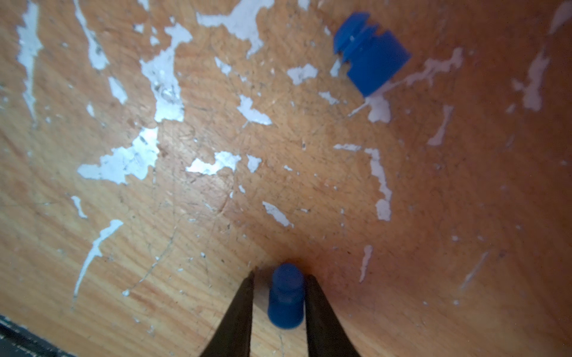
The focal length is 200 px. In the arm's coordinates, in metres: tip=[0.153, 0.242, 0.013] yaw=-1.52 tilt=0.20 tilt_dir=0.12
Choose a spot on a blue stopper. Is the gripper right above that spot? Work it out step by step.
Blue stopper: at (287, 290)
Where the gripper would land: (281, 288)
Gap right in the image ≈ 0.002 m
Gap up in the image ≈ 0.007 m
Image right, in the arm's axes = (cos(yaw), sin(yaw)) = (cos(-1.52), sin(-1.52)) = (0.051, -0.999)
Image up, in the arm's axes = (-sin(yaw), cos(yaw)) = (0.999, 0.051)
Move = gap right · image right + gap up · image up = 0.002 · (0.051, -0.999) + 0.007 · (0.999, 0.051) = (0.007, -0.002) m
Target = tip + move = (0.153, 0.242) + (0.007, -0.002) = (0.160, 0.240) m
Distance to move = √(0.007² + (-0.002)²) = 0.007 m
Lined up (within 0.02 m)? 0.007 < 0.02, so yes
